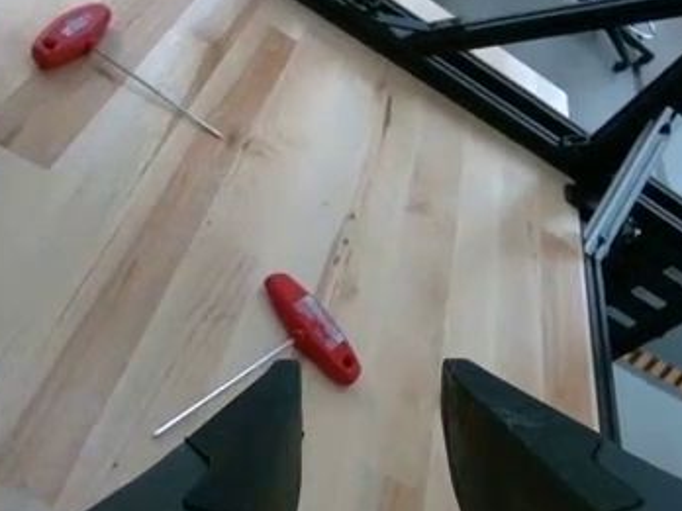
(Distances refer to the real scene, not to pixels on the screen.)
For the log: distance between the spot at <390, 98> and the spot at <59, 245>? No need to be exact. Write numbers in words.

three hundred forty-nine millimetres

Which of these is closer to the viewer: the spot at <59, 149> or the spot at <97, 371>?

the spot at <97, 371>

Looking at this photo, is the spot at <592, 96> farther from the camera than the spot at <59, 245>? (Y/N)

Y

What's the distance from my viewpoint to the spot at <257, 300>? No need to be exact. Write numbers in words.

three hundred seventy-two millimetres

Is the spot at <555, 494> in front of the spot at <390, 98>, as seen from the camera? (Y/N)

Y

